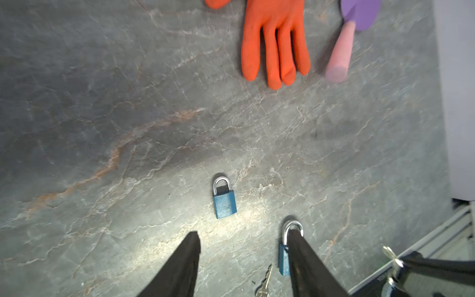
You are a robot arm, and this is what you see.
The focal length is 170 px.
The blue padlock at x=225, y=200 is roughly 0.9 inches across.
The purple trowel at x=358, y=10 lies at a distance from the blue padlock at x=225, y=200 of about 13.0 inches.
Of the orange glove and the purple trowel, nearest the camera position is the orange glove.
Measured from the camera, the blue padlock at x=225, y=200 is 7.4 inches away.
